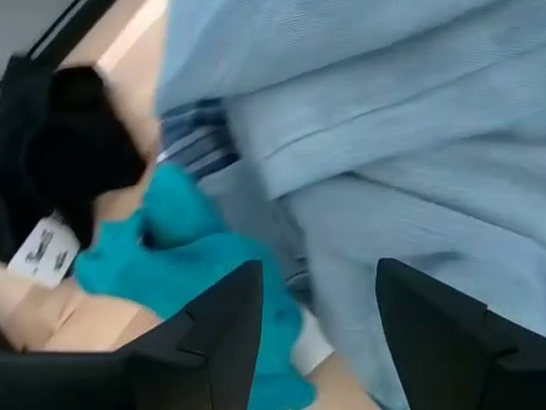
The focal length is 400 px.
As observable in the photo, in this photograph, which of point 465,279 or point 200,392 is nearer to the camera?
point 200,392

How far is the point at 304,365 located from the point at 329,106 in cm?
17.0

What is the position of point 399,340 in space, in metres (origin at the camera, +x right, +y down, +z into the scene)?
(0.029, 0.031, 0.089)

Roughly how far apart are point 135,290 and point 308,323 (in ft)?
0.384

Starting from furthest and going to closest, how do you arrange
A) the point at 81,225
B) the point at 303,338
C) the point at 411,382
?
the point at 81,225
the point at 303,338
the point at 411,382

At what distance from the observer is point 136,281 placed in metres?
0.202

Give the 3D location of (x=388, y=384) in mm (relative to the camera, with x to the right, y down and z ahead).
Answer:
(53, 83, 180)

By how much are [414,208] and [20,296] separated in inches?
12.39

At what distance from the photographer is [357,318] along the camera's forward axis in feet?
0.623

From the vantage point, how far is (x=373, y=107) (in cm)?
17.4

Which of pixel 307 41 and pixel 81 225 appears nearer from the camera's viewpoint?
pixel 307 41

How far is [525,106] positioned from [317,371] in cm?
19.4

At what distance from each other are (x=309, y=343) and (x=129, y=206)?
179mm

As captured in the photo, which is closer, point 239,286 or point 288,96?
point 239,286

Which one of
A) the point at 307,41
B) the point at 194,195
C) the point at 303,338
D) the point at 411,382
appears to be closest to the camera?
the point at 411,382

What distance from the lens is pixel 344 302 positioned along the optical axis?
192 millimetres

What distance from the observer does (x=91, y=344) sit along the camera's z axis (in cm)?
29.8

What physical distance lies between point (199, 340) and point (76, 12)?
0.411 m

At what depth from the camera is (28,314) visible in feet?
1.036

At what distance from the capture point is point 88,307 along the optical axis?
30.6 cm

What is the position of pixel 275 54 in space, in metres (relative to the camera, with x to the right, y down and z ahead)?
(0.001, -0.060, 0.160)

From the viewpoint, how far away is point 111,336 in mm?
296

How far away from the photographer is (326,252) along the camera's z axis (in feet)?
0.638
